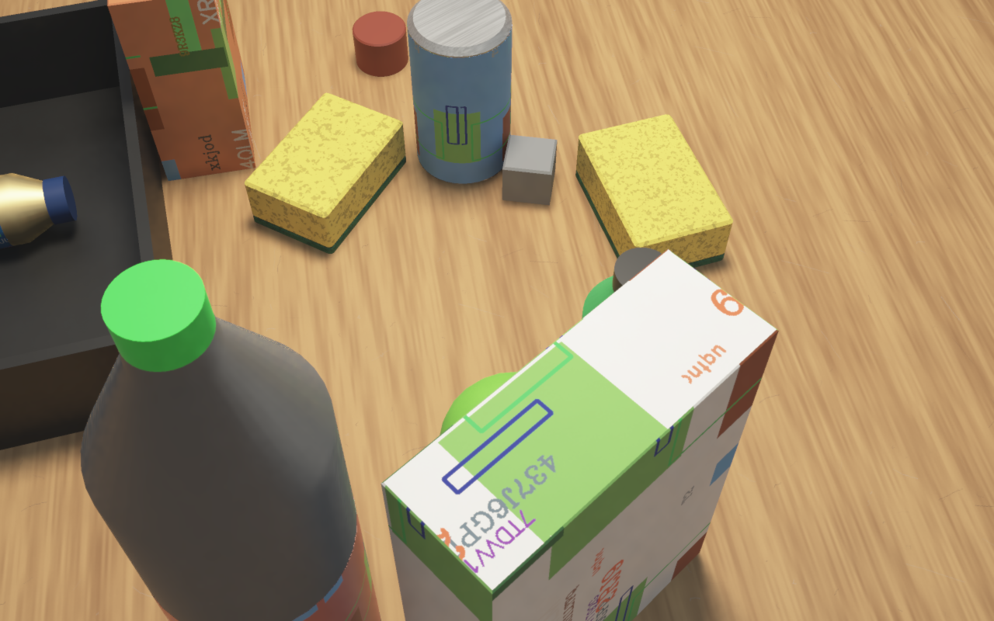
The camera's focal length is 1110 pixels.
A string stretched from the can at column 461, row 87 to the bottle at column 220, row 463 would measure 39.8 cm.
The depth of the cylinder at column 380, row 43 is 81.4 cm.
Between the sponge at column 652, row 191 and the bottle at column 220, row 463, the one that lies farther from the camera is the sponge.
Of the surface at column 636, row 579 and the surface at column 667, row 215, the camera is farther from the surface at column 667, row 215.
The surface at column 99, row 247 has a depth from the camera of 73.6 cm.
